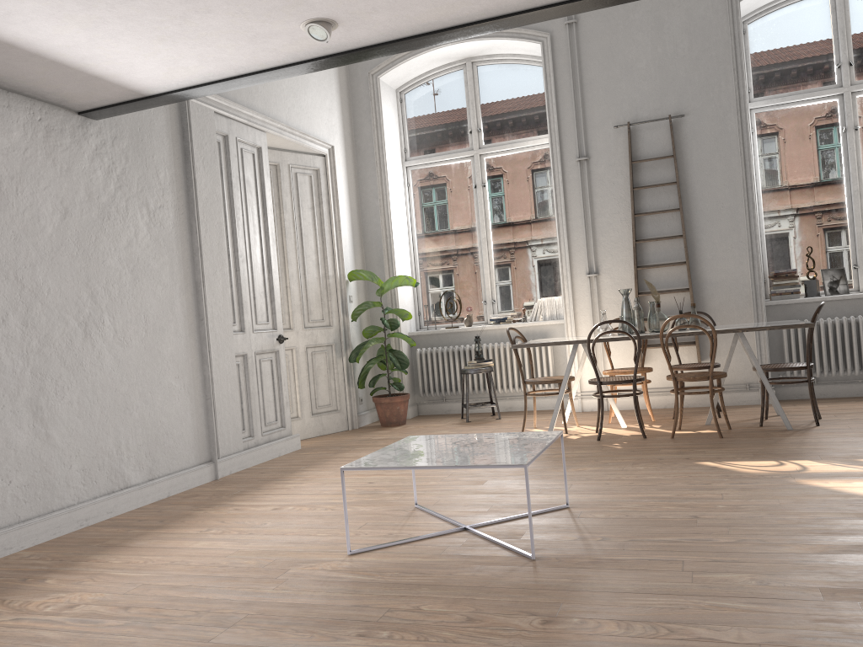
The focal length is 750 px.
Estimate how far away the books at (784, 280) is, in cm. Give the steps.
Edge pixels: (771, 281), (798, 278)
Physical size ≈ 26.0 cm
Size in pixels = √((798 - 771)² + (281 - 278)²) = 27 px
Distance from the camera = focal length · physical size / size in pixels = 750 · 26.0 / 27 = 722.2 cm
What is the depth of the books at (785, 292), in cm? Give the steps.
Edge pixels: (770, 293), (800, 291)
Physical size ≈ 28.9 cm
Size in pixels = √((800 - 770)² + (293 - 291)²) = 30 px
Distance from the camera = focal length · physical size / size in pixels = 750 · 28.9 / 30 = 722.5 cm
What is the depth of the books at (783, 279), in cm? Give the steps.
Edge pixels: (770, 278), (798, 277)
Physical size ≈ 27.3 cm
Size in pixels = √((798 - 770)² + (278 - 277)²) = 28 px
Distance from the camera = focal length · physical size / size in pixels = 750 · 27.3 / 28 = 731.2 cm
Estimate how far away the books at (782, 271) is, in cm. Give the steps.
Edge pixels: (772, 271), (797, 271)
Physical size ≈ 24.0 cm
Size in pixels = 797 - 772 = 25 px
Distance from the camera = focal length · physical size / size in pixels = 750 · 24.0 / 25 = 720.0 cm
